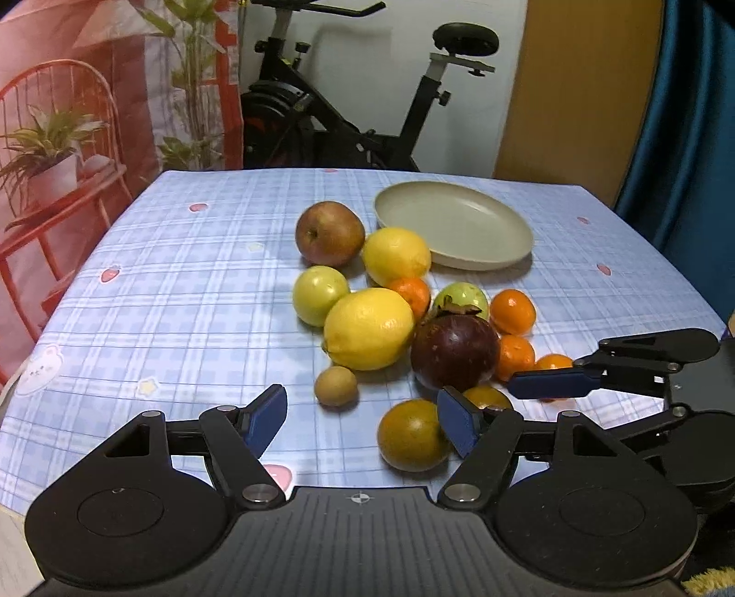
Input: Tell me the distance from the viewpoint to the spot at pixel x=433, y=62. Report lengths in m.
Output: It's about 0.825 m away.
Input: Depth reading at the bench at x=184, y=276 in m?
Output: I'd estimate 0.309 m.
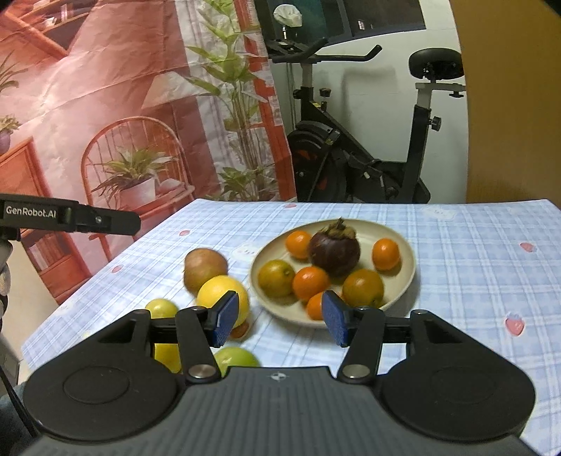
Input: Tell me the distance from the viewpoint to the beige plate at x=409, y=277. Report lengths in m.
Output: It's about 0.238 m away.
Input: Depth reading at the blue plaid cloth at x=474, y=266 in m?
Output: I'd estimate 0.250 m.
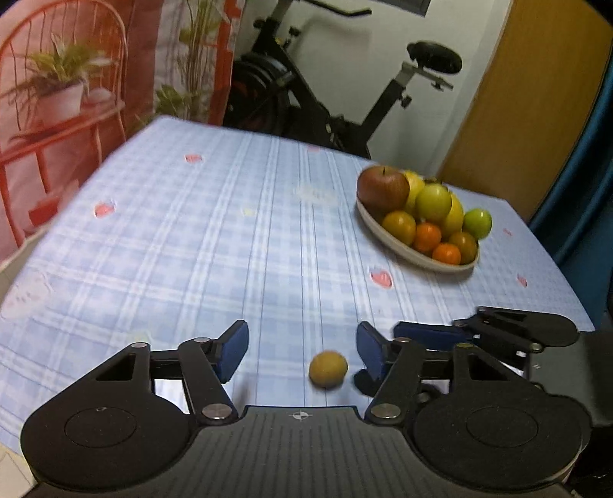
Input: Tell me the distance from the viewpoint to the spot at pixel x=317, y=419. Report lengths in m.
Output: It's about 0.058 m away.
Input: Depth reading at the spot at pixel x=540, y=221 in m?
Output: I'd estimate 0.605 m.
